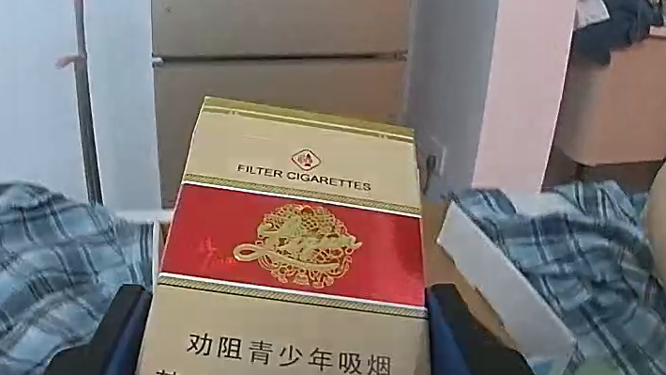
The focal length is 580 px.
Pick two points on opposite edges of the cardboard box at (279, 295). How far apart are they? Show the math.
Real span ≈ 5.2 cm
Edges: (158, 277), (425, 318)
Apparent span = sqrt((425 - 158)^2 + (318 - 277)^2) = 270 px
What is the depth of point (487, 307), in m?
0.40
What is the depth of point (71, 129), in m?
1.64
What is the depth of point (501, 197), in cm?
56.3
